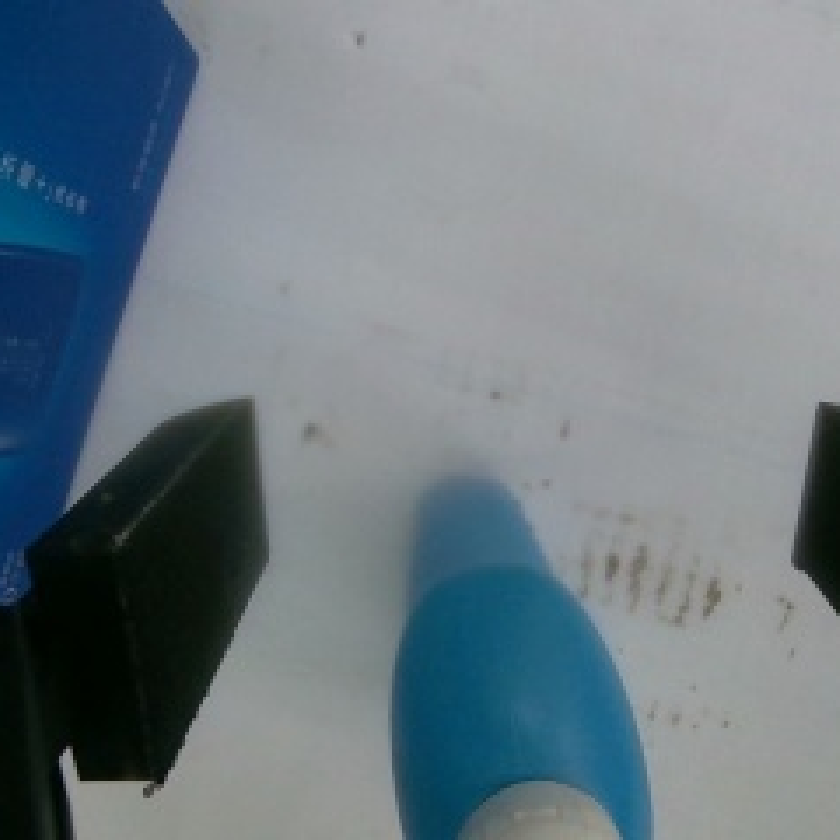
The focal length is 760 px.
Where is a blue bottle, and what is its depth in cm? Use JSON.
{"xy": [512, 684], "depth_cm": 14.9}
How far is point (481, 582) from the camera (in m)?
0.169
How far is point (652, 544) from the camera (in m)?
0.317
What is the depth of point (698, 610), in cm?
32.0
